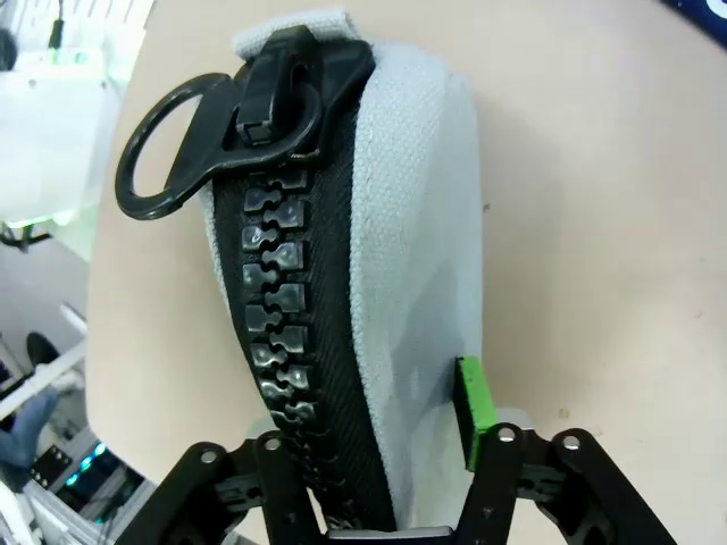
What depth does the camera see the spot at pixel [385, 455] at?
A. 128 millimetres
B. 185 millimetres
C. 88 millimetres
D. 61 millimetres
C. 88 millimetres
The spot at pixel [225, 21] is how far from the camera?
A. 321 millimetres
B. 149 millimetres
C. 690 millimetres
B. 149 millimetres
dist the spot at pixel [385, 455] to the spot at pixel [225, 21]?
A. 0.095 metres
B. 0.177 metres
B. 0.177 metres
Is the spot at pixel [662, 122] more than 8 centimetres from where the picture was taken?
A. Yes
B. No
A. Yes
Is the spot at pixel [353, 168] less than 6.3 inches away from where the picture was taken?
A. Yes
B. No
A. Yes
